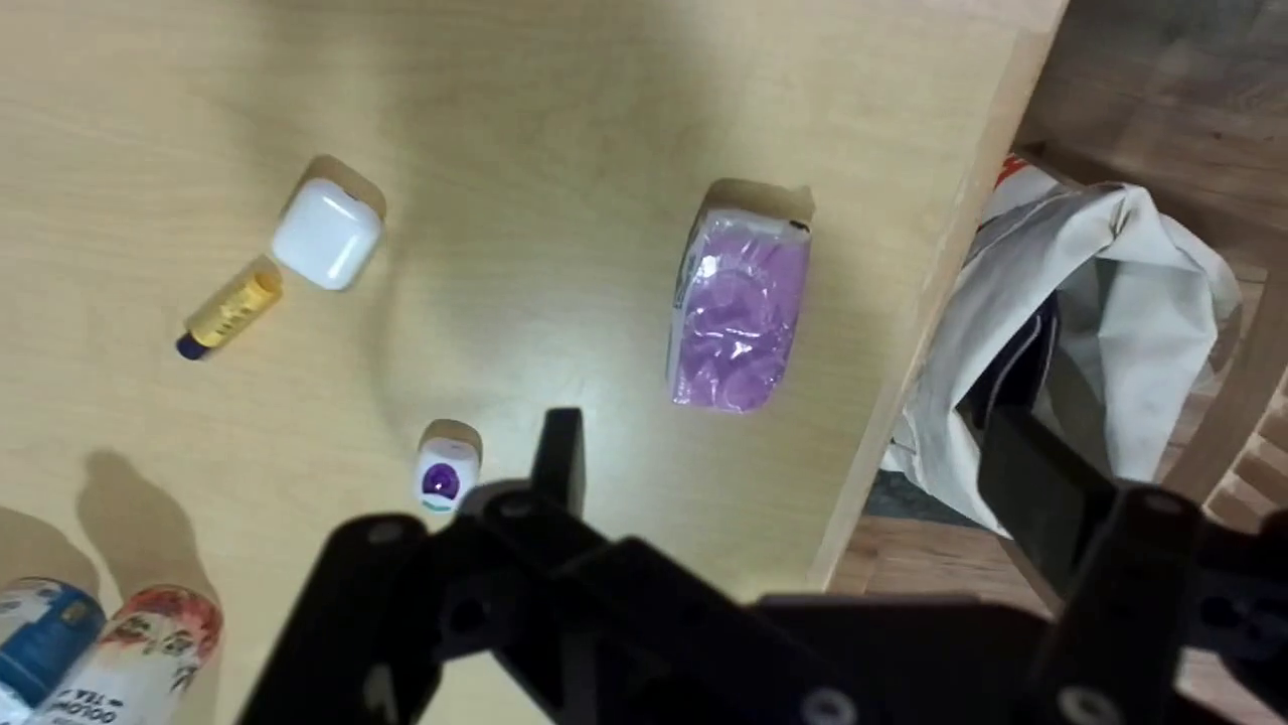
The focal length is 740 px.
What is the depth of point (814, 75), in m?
0.36
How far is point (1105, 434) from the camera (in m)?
0.60
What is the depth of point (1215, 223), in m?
1.17
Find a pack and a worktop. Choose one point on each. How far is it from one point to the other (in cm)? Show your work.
Pack: at (742, 315), depth ≈ 39.6 cm
Worktop: at (532, 91), depth ≈ 36.7 cm
Offset across the image ≈ 15.4 cm
Depth offset = 39.6 - 36.7 = 2.9 cm
Distance = sqrt(offset across the image^2 + depth offset^2) = sqrt(15.4^2 + 2.9^2) = 15.7 cm
